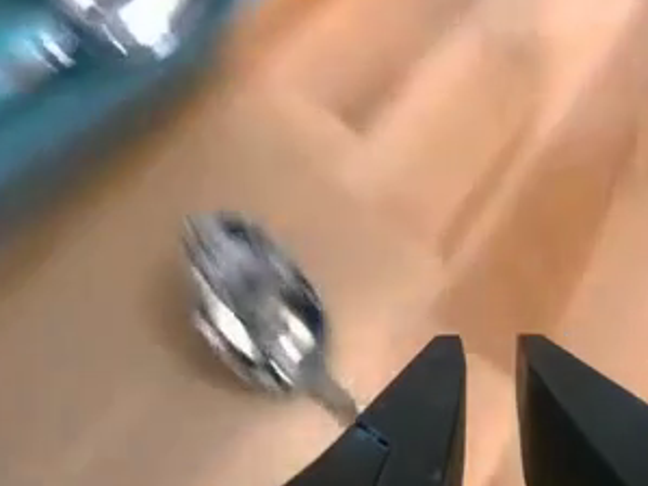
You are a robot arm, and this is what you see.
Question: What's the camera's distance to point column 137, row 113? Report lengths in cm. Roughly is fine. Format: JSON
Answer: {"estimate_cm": 23}

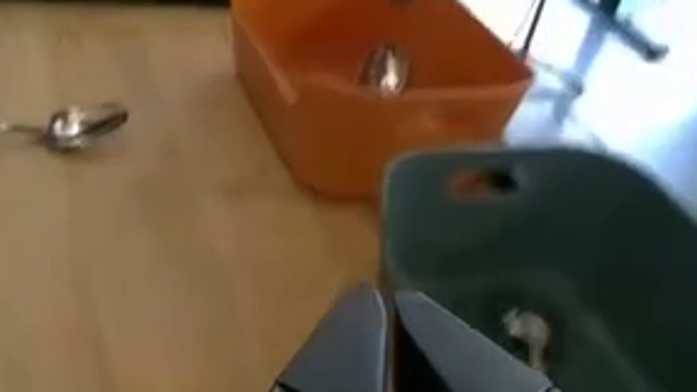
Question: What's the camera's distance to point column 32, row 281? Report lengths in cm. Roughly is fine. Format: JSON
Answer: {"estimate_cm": 36}

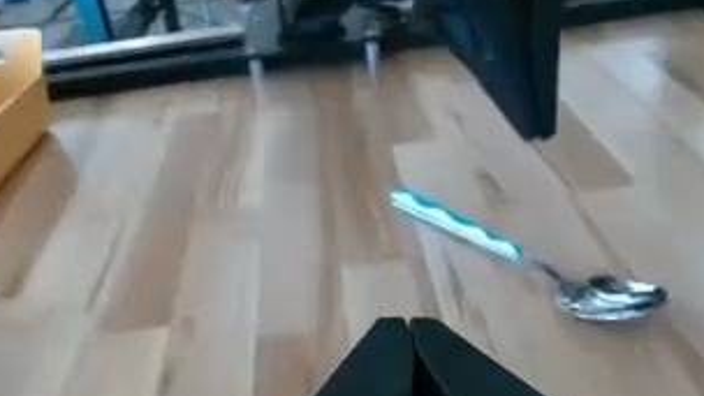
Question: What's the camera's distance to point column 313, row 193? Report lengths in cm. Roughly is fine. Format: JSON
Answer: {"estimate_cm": 48}

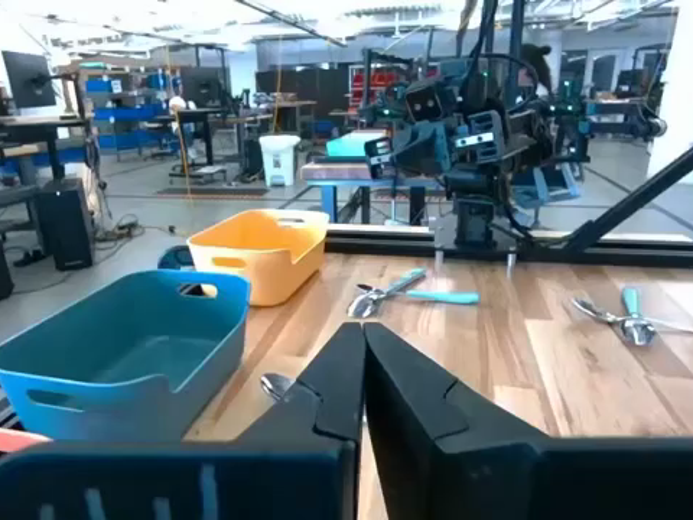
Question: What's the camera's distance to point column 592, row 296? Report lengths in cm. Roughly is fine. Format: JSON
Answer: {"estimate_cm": 60}

